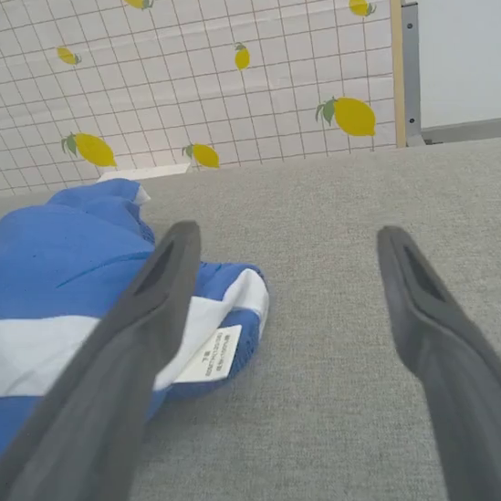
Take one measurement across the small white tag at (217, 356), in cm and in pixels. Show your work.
Real size ≈ 2.9 cm
Edge pixels: (197, 381), (241, 328)
Size in pixels = √((241 - 197)² + (381 - 328)²) = 69 px
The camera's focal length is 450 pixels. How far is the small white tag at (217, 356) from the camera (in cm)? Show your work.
Depth = focal length × real size / size in pixels = 450 × 2.9 / 69 = 18.9 cm
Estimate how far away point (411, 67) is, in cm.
98.7
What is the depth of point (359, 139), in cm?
94.0
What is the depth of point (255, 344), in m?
0.23
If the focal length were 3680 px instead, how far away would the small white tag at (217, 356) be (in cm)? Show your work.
Depth = focal length × real size / size in pixels = 3680 × 2.9 / 69 = 154.7 cm
